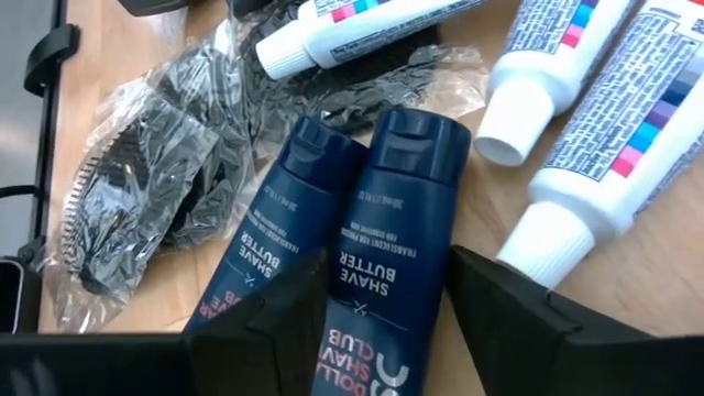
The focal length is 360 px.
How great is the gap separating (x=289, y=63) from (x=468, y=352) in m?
0.107

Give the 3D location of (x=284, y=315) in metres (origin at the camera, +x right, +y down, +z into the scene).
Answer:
(-0.012, 0.021, 0.065)

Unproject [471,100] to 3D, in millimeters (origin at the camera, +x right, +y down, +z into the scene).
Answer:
(37, -31, 111)

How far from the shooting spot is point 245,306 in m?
0.068

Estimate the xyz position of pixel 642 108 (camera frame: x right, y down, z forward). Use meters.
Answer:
(0.068, -0.022, 0.083)

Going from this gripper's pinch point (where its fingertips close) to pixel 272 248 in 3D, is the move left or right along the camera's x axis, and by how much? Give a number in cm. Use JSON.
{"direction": "left", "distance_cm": 3.3}

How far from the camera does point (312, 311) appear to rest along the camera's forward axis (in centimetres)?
8.2

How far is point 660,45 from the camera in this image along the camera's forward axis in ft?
0.278

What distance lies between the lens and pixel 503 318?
75 millimetres

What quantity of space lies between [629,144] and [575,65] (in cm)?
2.5

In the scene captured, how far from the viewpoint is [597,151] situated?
0.277 ft

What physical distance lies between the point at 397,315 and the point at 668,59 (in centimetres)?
8.9

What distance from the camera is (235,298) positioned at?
10.0cm

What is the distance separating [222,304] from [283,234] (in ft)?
0.087

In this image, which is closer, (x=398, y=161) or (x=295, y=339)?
(x=295, y=339)

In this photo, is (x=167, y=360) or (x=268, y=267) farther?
(x=268, y=267)

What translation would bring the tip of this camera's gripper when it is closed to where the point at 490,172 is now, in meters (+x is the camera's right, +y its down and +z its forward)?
(0.031, -0.027, 0.000)

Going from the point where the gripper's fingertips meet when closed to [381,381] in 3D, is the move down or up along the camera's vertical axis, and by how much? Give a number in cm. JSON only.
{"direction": "down", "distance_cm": 2.6}

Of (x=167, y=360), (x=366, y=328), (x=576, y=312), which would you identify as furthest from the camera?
(x=366, y=328)

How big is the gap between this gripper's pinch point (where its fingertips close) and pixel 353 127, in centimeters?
4.7

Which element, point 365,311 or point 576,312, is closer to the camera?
point 576,312

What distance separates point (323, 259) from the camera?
9.6 centimetres

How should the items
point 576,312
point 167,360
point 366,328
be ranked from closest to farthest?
point 167,360 → point 576,312 → point 366,328

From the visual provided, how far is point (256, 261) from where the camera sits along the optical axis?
0.101 m

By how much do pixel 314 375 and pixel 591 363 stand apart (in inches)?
2.39

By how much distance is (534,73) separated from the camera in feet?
0.306

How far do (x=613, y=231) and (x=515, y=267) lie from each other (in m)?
0.023
